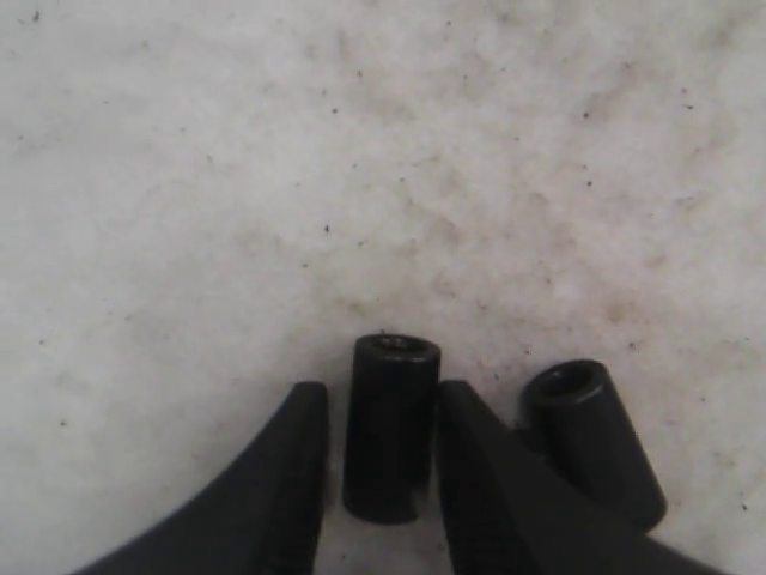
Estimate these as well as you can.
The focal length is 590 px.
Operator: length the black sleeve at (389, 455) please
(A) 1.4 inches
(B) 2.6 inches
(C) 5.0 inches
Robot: (A) 1.4 inches
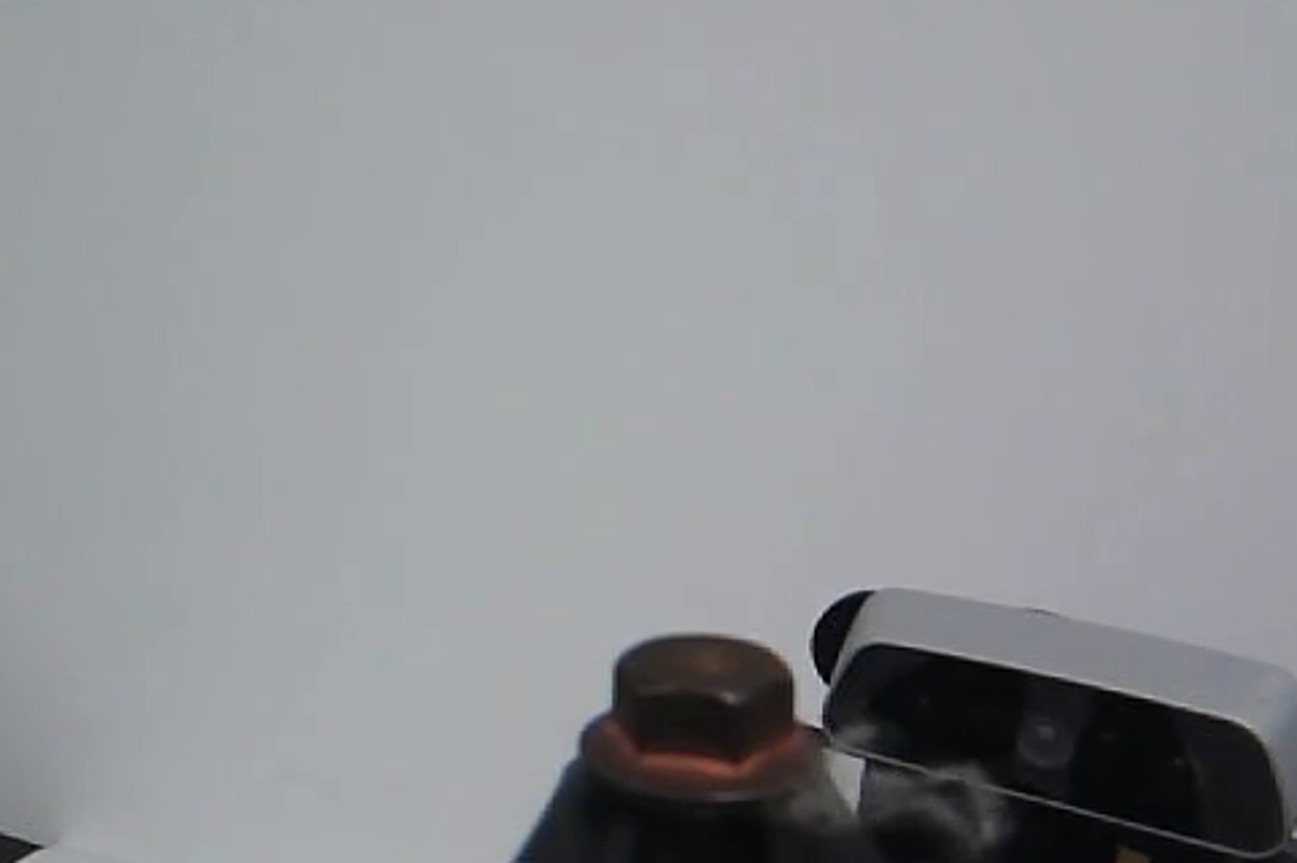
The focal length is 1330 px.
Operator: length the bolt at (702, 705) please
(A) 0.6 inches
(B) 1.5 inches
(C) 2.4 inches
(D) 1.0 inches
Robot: (A) 0.6 inches
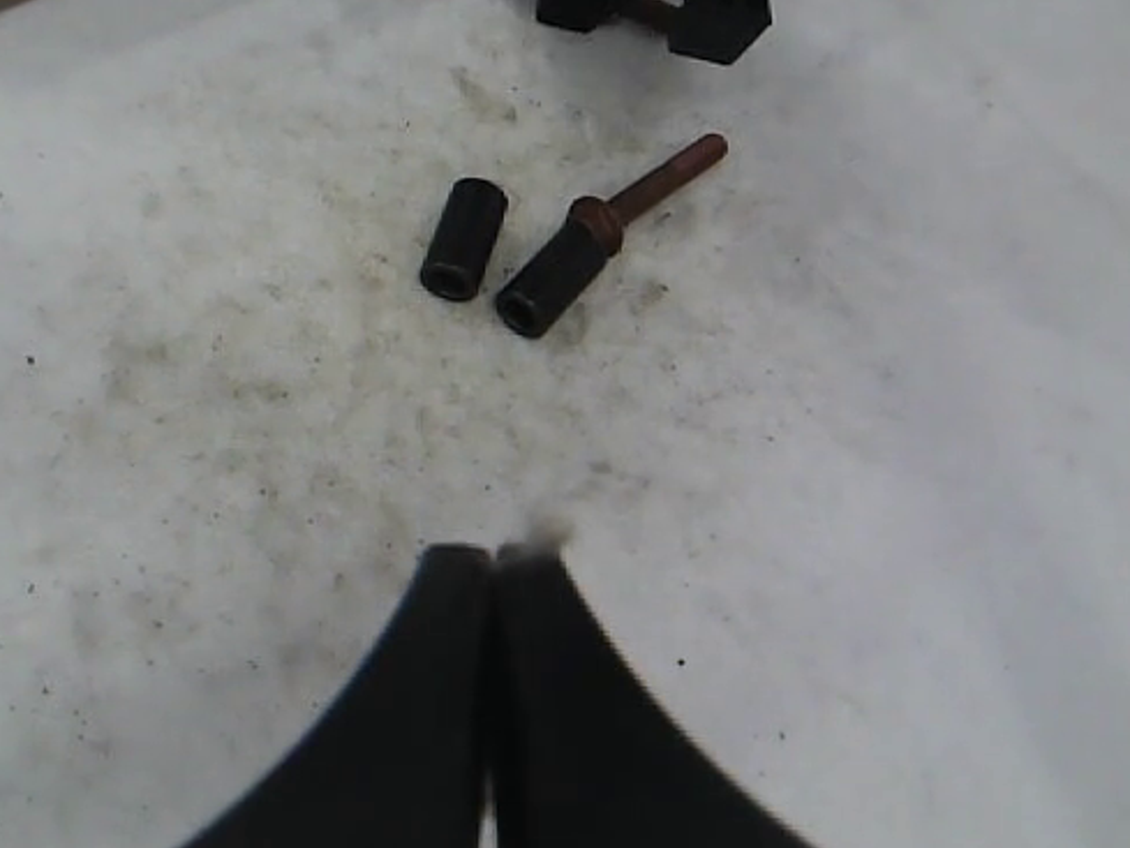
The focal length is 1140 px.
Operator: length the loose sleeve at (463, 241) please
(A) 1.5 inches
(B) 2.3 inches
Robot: (A) 1.5 inches
